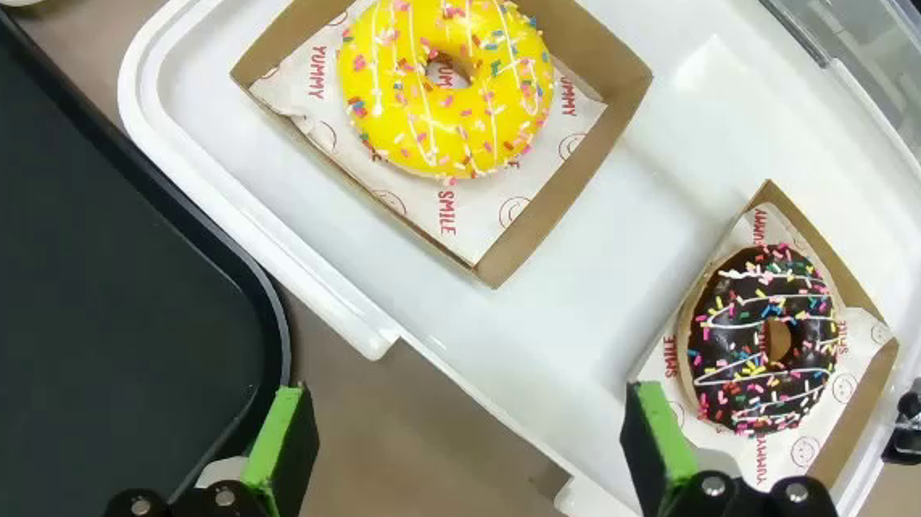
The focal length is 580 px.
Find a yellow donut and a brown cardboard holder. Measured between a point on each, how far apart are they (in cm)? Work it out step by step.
Yellow donut: at (443, 132), depth ≈ 22.3 cm
Brown cardboard holder: at (580, 42), depth ≈ 25.8 cm
Gap in the image plane ≈ 8.0 cm
Depth gap = 25.8 − 22.3 = 3.5 cm
Total distance = √(gap in the image plane² + depth gap²) = √(8.0² + 3.5²) = 8.7 cm
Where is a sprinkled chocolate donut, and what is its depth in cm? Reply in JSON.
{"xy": [765, 289], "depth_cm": 23.4}
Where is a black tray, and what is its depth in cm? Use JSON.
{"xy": [111, 337], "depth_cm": 22.5}
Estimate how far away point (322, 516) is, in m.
0.226
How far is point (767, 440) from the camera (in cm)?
23.3
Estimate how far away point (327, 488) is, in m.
0.229
